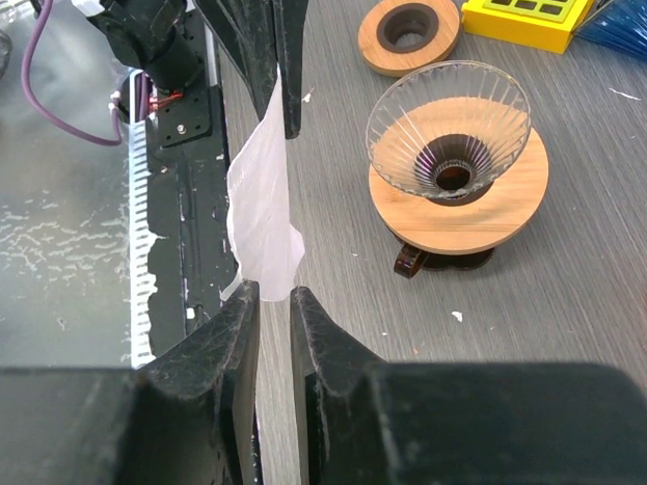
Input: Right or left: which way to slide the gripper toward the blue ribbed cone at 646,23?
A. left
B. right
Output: B
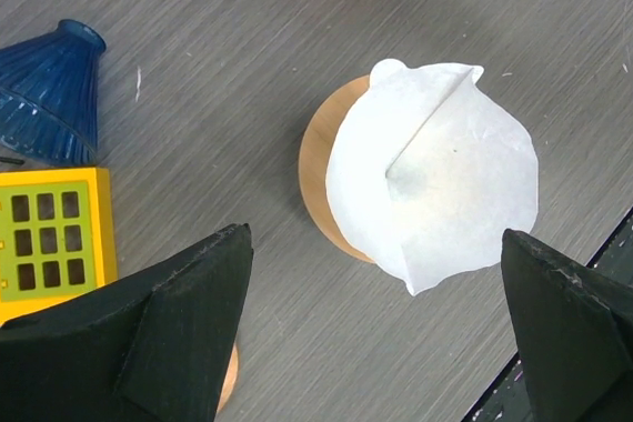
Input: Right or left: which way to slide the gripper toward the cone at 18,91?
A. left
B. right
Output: A
